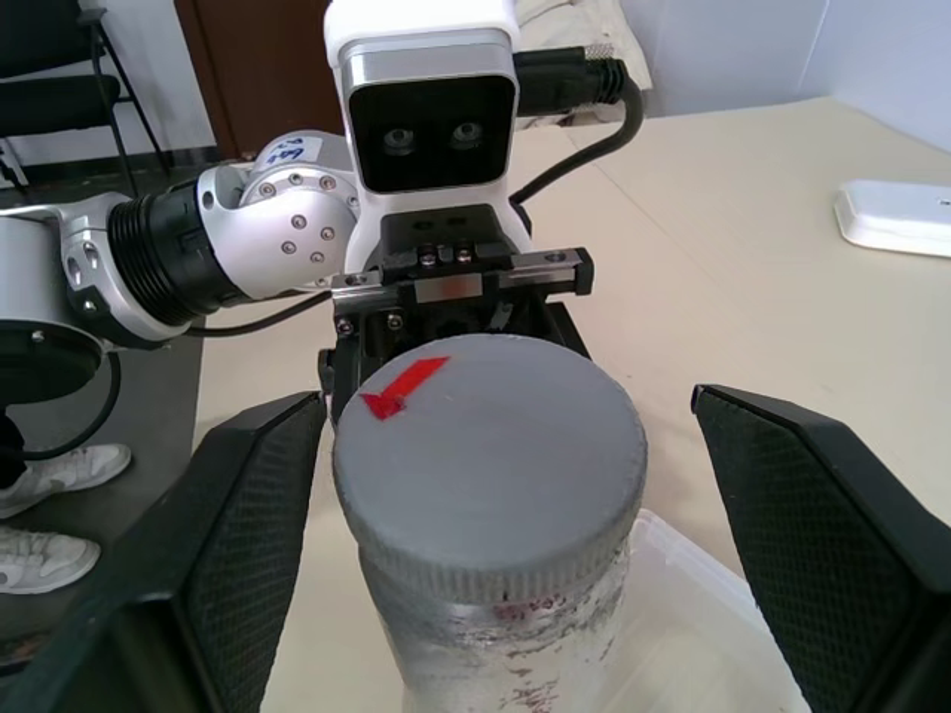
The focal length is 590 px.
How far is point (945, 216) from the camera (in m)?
0.49
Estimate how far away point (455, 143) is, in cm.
15.6
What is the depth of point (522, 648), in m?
0.08
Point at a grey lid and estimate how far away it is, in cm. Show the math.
Location: (497, 490)
Edges: (335, 468), (645, 468)
Apparent span = 645 - 335 = 310 px
True span ≈ 4.4 cm
Distance = focal length * true span / apparent span = 590 * 4.4 / 310 = 8.4 cm
